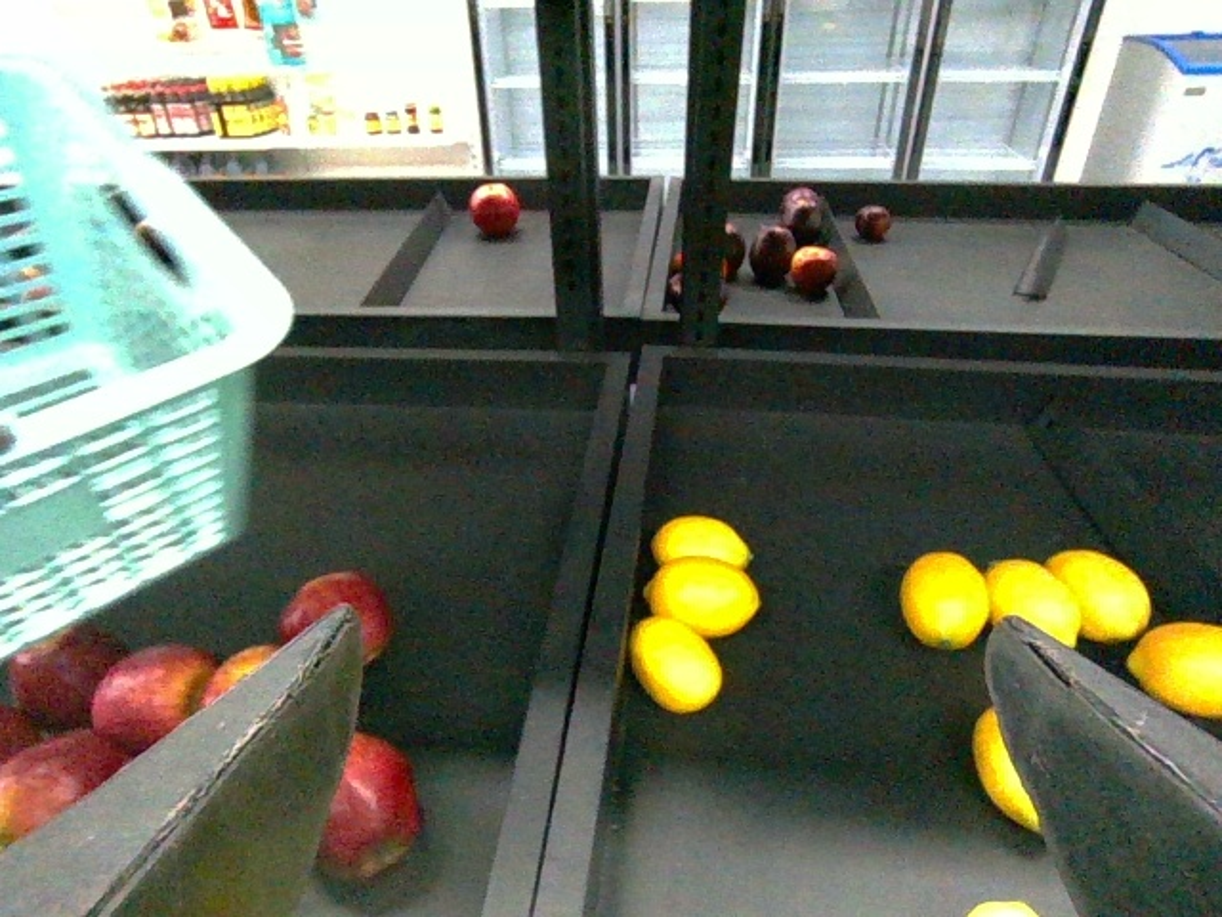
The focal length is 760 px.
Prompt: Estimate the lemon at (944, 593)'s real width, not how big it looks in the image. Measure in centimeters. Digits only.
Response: 6.6

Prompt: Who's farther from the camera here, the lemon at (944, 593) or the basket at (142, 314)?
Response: lemon

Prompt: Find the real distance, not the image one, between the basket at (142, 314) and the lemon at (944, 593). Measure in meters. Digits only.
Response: 0.610

